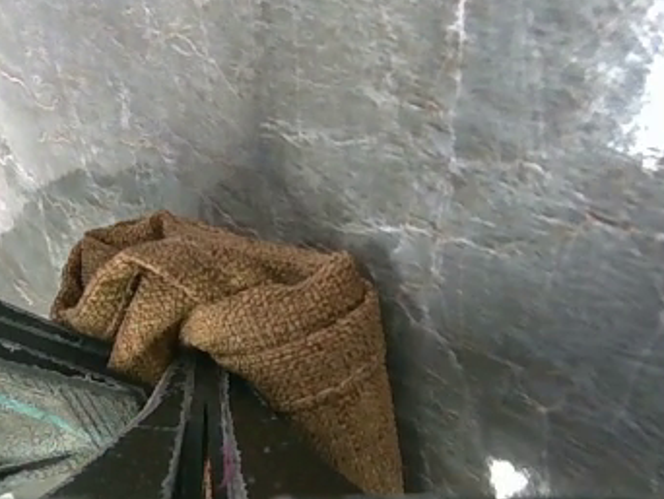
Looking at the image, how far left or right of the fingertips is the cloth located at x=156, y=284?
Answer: Left 0.8cm
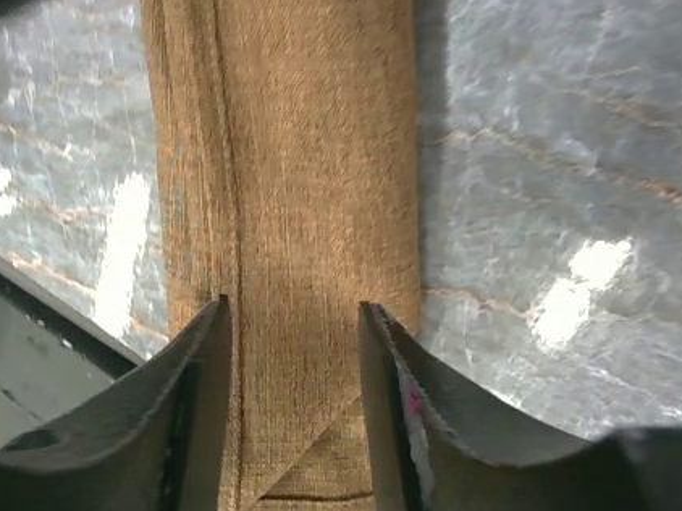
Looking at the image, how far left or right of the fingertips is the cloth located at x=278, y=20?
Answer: Left 0.4cm
